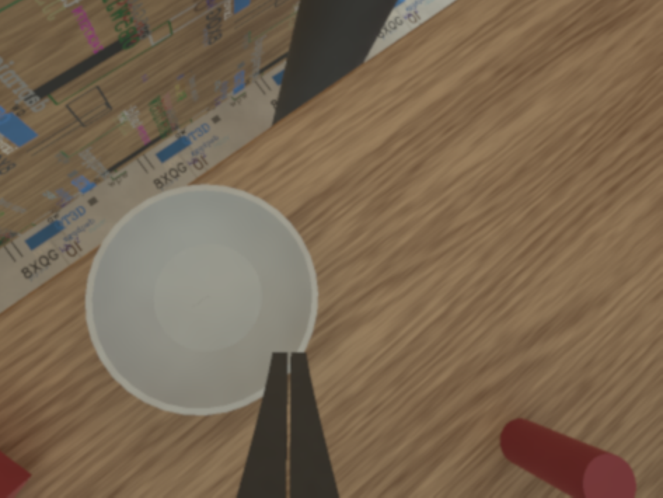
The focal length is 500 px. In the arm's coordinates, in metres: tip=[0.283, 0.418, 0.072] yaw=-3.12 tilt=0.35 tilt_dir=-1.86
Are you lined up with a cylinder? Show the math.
Cylinder: at (566, 462)
Where the gripper would land: (258, 339)
Error right in the picture ~ 0.145 m
Error up in the picture ~ -0.053 m
Picture right, in the arm's axes = (cos(yaw), sin(yaw)) = (cos(-3.12), sin(-3.12)) = (-1.000, -0.022)
Picture up, in the arm's axes = (-sin(yaw), cos(yaw)) = (0.022, -1.000)
Move = error right * picture right + error up * picture up = 0.145 * (-1.000, -0.022) + (-0.053) * (0.022, -1.000) = (-0.146, 0.050) m
Goal = tip + move = (0.283, 0.418) + (-0.146, 0.050) = (0.137, 0.468) m
Length of the move = sqrt((-0.146)**2 + 0.050**2) = 0.154 m
Lined up (within 0.02 m)? 0.154 >= 0.02, so no
